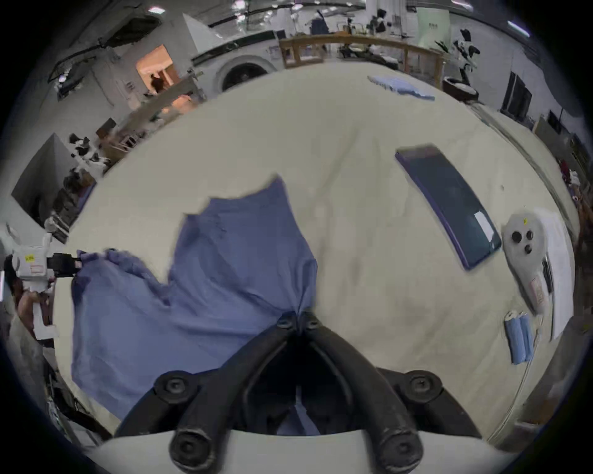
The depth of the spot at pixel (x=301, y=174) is 226mm.
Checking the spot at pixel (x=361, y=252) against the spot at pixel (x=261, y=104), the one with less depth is the spot at pixel (x=361, y=252).
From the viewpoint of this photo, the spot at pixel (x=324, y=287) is 159mm away.
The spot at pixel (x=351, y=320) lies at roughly 141mm from the camera.
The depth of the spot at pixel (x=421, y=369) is 105mm.
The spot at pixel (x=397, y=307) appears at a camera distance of 136mm.
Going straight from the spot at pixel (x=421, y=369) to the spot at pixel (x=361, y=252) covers 135mm.
